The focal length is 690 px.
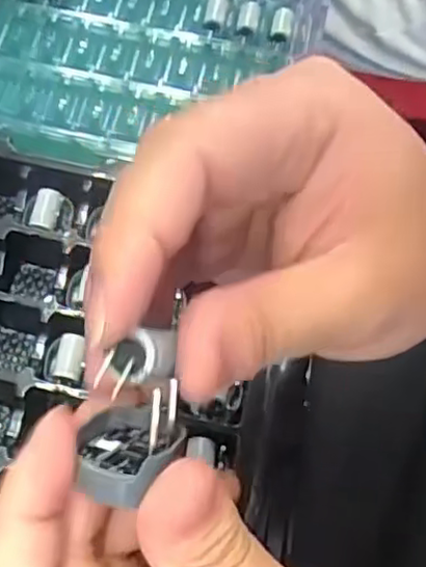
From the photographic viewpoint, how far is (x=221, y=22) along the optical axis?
42.6 cm

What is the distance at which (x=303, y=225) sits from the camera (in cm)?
18.4

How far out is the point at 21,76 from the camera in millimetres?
396

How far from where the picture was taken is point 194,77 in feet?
1.347

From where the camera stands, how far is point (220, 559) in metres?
0.151

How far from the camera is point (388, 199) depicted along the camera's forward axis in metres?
0.182

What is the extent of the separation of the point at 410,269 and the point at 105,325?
0.082 m

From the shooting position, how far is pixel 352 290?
0.178m

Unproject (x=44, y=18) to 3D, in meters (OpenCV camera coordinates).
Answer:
(-0.102, -0.155, 0.415)

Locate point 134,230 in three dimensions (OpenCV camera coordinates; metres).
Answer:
(-0.018, -0.011, 0.151)

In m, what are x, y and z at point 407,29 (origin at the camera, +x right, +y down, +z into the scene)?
(0.191, -0.253, 0.760)

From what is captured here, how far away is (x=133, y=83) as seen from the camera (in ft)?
1.307

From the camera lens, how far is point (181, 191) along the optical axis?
0.156m
